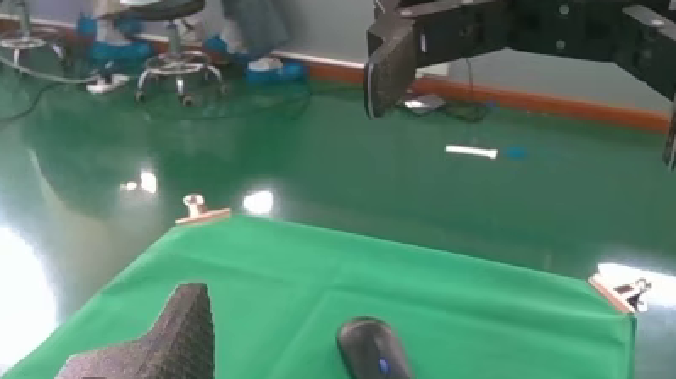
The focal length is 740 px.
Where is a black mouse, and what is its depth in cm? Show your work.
Pixel: (373, 356)
Edge pixels: (346, 370), (402, 346)
Apparent size = sqrt((402 - 346)^2 + (370 - 346)^2) = 61 px
Physical size: about 6.0 cm
Depth = focal length * physical size / apparent size = 740 * 6.0 / 61 = 72.8 cm
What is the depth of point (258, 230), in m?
0.954
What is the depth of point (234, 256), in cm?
91.3
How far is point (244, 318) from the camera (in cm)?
81.3
